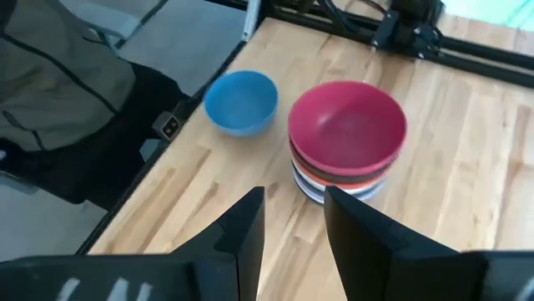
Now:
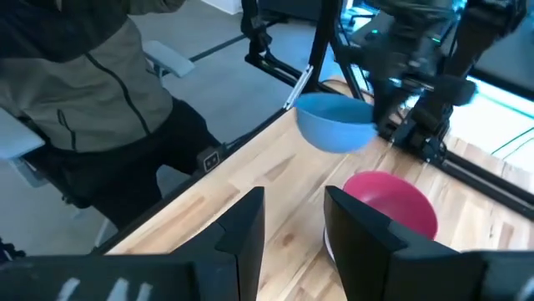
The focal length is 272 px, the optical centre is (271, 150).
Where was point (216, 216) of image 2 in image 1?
[191, 184]
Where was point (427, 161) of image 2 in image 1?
[420, 57]
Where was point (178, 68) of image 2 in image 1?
[121, 29]
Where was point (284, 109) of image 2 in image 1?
[243, 43]
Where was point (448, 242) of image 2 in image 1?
[453, 148]
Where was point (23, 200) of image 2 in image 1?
[37, 205]
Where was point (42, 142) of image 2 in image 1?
[1, 154]
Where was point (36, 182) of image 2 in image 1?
[28, 190]
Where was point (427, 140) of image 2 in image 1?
[417, 32]
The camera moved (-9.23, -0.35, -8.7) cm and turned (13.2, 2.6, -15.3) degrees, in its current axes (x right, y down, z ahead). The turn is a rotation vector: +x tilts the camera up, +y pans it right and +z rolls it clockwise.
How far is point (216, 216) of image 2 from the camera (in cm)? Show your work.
In image 1: (191, 184)
Lens distortion: small
Corrected for the turn = (191, 184) rotated by (-13.2, -2.6, 15.3) degrees = (158, 225)
Disparity in x = 158 − 216 = -58 px
Pixels from centre = 158 − 271 = -113 px
Depth = (focal length × move right − pixels from centre × move ahead) ÷ disparity = (272 × (-9.23) − (-113) × (-8.7)) ÷ (-58) = (-2510.56 − 983.1) ÷ (-58) = -3493.66 ÷ (-58) = 60.2 cm
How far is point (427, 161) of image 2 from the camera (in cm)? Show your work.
In image 1: (420, 57)
Lens distortion: small
Corrected for the turn = (420, 57) rotated by (-13.2, -2.6, 15.3) degrees = (410, 161)
Disparity in x = 410 − 427 = -17 px
Pixels from centre = 410 − 271 = 139 px
Depth = (focal length × move right − pixels from centre × move ahead) ÷ disparity = (272 × (-9.23) − 139 × (-8.7)) ÷ (-17) = (-2510.56 − (-1209.3)) ÷ (-17) = -1301.26 ÷ (-17) = 76.5 cm
